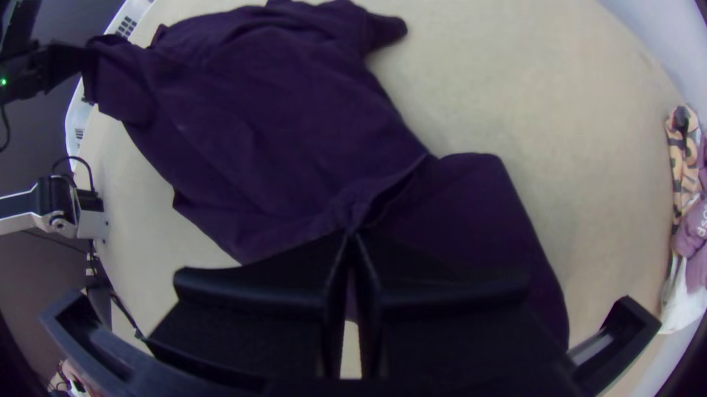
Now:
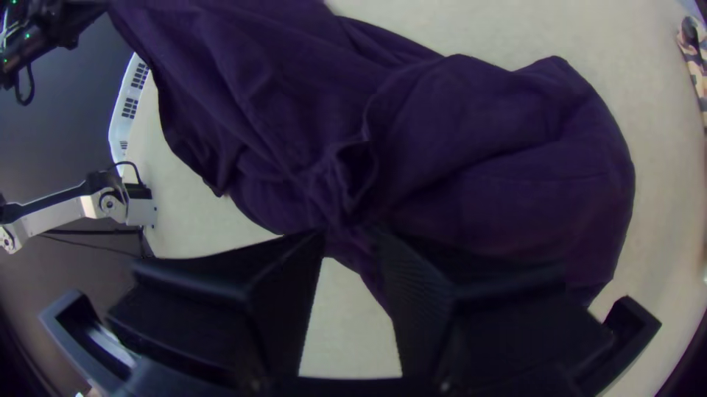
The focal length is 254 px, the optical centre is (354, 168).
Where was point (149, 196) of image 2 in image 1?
[101, 208]
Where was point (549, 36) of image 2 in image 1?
[555, 120]
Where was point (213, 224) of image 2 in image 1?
[173, 262]
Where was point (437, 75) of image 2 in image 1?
[450, 163]
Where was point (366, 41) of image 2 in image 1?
[374, 102]
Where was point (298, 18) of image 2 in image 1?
[297, 54]
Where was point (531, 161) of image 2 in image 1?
[521, 255]
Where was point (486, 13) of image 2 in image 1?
[499, 86]
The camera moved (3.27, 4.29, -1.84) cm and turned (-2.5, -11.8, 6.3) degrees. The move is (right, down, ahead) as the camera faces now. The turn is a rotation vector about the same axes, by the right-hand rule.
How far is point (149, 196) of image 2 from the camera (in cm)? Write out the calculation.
Same point in image 1: (101, 208)
Lens distortion: too large to triangulate
Depth ≈ 35.7 cm
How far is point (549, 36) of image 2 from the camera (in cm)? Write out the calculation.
Same point in image 1: (555, 120)
Lens distortion: too large to triangulate
Depth ≈ 14.2 cm
